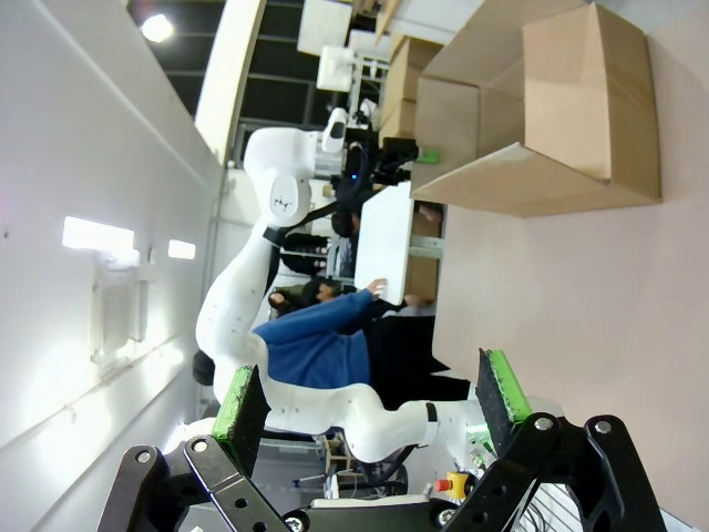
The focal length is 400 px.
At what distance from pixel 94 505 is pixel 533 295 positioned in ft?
9.595

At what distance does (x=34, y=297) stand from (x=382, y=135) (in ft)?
9.383

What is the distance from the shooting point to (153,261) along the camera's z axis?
3.248 m

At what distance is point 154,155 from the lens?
9.917 ft

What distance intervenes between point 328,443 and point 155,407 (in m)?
1.981

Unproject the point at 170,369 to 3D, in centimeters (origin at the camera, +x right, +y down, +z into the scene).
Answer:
(-187.0, 95.8, 371.8)

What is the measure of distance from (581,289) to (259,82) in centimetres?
577.8

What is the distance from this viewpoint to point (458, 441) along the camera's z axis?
91.8 centimetres

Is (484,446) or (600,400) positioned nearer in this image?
(600,400)

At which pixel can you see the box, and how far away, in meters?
(532, 110), 0.481 meters

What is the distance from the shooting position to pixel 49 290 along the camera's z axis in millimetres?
1704

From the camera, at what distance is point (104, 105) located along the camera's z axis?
6.739 ft

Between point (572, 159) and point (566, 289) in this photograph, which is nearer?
point (572, 159)

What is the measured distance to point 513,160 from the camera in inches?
15.73

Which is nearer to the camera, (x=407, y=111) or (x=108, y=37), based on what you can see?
(x=108, y=37)

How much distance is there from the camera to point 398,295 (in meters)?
1.748

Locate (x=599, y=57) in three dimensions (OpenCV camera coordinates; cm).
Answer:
(29.4, -26.1, 37.1)

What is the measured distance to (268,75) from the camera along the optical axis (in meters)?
5.249
